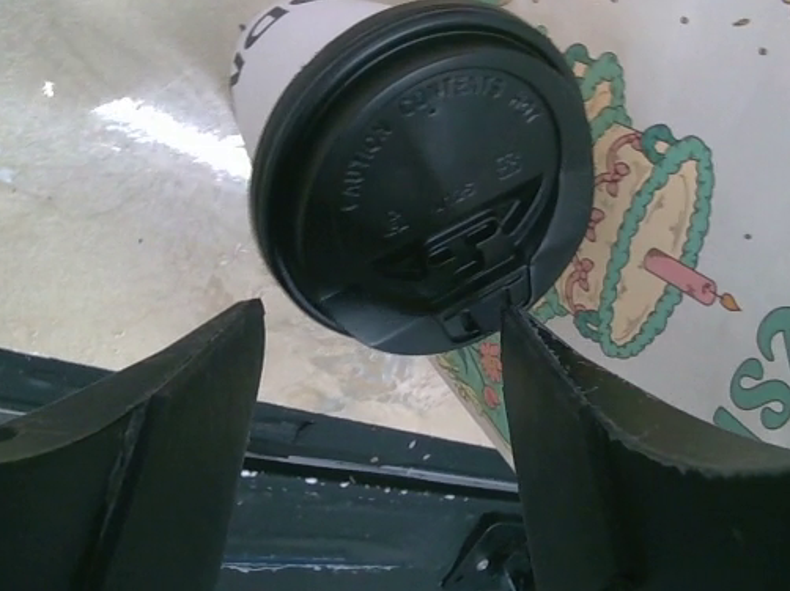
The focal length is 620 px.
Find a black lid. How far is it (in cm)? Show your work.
Location: (422, 194)
Edge pixels: (283, 288), (567, 66)
Span in the image = sqrt((567 - 283)^2 + (288 - 66)^2) = 360 px
True span: about 8.6 cm
Distance = focal length * true span / span in the image = 620 * 8.6 / 360 = 14.8 cm
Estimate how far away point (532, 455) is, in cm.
11.1
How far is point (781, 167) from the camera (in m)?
0.14
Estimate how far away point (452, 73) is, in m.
0.13
